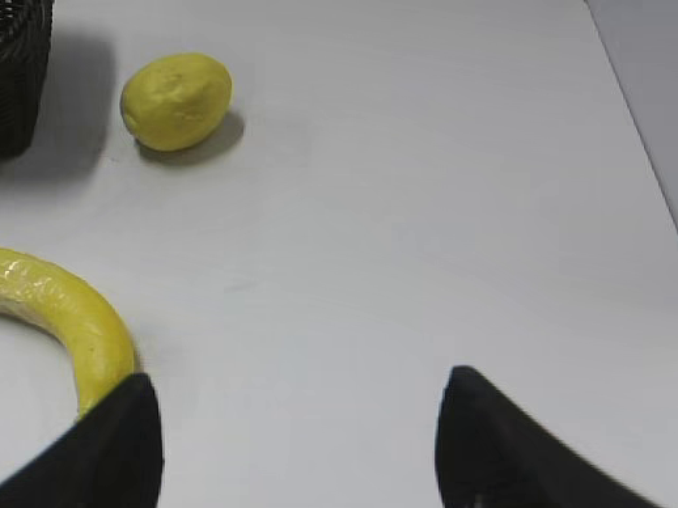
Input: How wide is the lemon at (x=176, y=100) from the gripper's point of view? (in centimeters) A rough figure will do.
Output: 8 centimeters
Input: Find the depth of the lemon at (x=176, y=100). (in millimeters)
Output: 423 millimeters
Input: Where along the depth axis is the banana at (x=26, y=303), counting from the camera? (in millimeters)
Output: 341 millimeters
